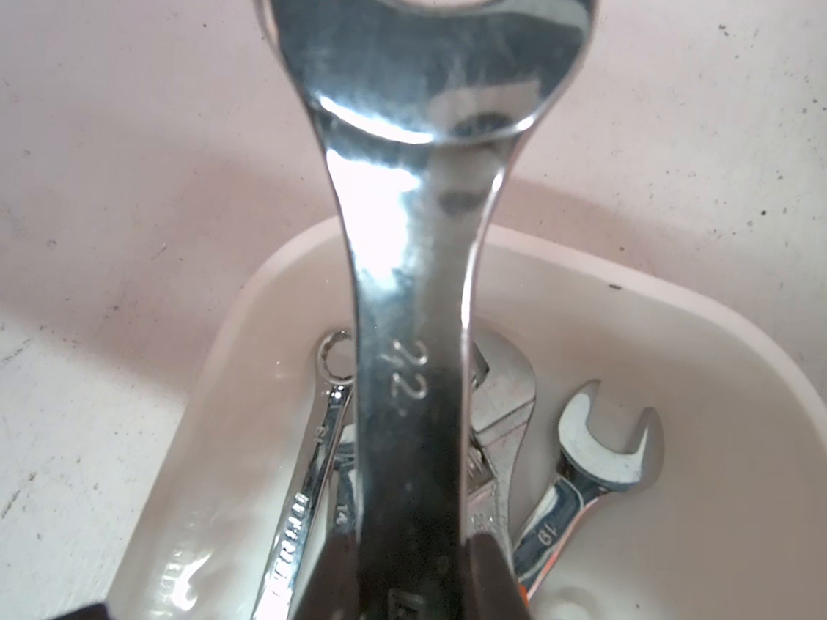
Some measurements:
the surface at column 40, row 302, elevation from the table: 0mm
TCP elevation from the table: 88mm
